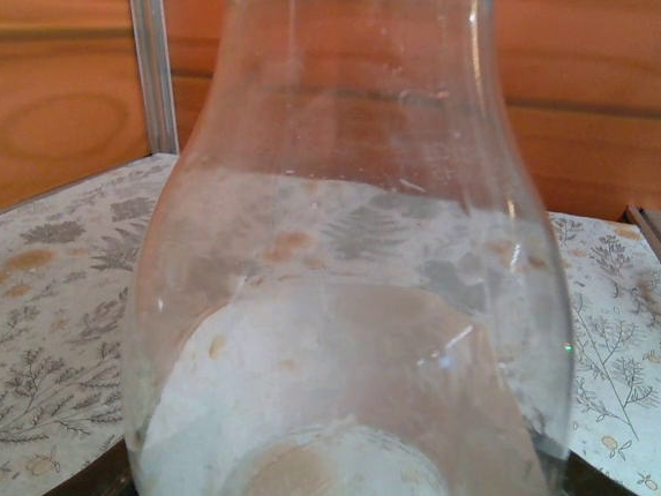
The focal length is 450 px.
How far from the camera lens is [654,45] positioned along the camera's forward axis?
523 millimetres

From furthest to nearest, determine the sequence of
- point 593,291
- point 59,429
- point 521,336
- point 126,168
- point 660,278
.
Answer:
1. point 126,168
2. point 660,278
3. point 593,291
4. point 521,336
5. point 59,429

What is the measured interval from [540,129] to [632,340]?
13.33 inches

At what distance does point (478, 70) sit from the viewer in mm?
569

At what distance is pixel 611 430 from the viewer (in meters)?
0.267

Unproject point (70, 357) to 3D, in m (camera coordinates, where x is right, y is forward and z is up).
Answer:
(-0.178, 0.304, -0.075)

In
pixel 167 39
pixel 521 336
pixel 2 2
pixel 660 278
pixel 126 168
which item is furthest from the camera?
pixel 167 39

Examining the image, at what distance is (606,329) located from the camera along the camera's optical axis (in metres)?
0.360

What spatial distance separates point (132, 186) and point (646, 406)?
1.960 ft

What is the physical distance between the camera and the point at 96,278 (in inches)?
15.58

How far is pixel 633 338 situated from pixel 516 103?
35.3 centimetres

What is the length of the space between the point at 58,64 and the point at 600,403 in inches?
28.15

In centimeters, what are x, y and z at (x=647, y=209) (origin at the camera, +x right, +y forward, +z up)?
(42.3, 59.8, 5.1)

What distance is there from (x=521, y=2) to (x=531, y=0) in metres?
0.010

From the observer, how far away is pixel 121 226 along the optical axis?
493 millimetres

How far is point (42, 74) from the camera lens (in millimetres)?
584

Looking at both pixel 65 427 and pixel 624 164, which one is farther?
pixel 624 164

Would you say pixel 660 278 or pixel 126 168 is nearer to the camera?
pixel 660 278

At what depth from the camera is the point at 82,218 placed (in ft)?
1.662

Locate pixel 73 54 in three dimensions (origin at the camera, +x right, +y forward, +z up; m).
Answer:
(-0.355, 0.619, 0.267)

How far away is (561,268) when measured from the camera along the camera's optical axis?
44.5cm

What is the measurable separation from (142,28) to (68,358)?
0.591m
